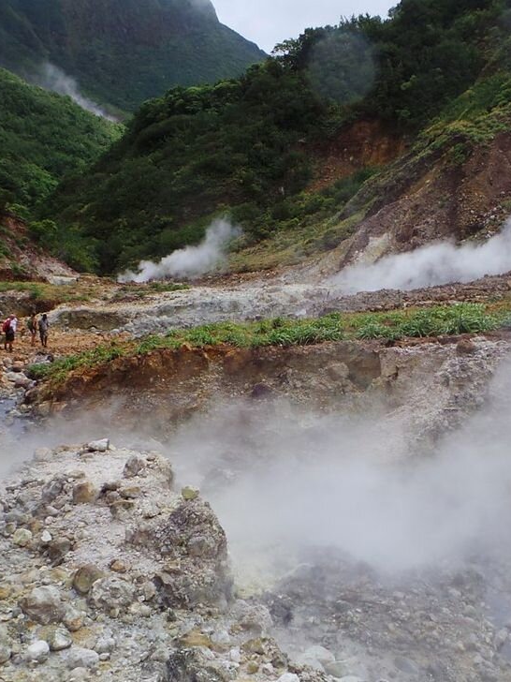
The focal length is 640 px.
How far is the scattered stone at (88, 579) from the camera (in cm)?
539.1
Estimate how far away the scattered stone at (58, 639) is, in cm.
475.8
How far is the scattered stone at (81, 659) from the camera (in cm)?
460.2
